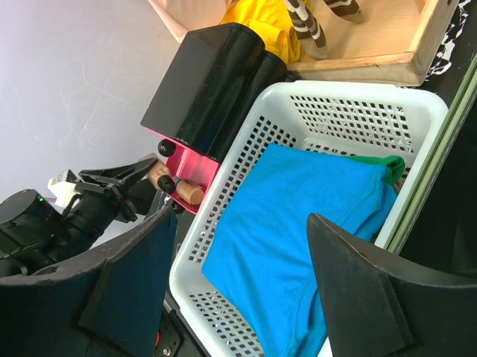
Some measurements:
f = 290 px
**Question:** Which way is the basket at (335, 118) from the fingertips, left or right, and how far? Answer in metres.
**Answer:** My estimate is 0.130m to the right.

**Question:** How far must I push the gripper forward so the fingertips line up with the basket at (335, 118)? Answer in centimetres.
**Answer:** Approx. 23.6cm.

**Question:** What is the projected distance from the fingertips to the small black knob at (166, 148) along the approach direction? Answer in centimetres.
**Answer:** Estimated 26.9cm.

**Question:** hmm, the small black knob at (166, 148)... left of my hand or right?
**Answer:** left

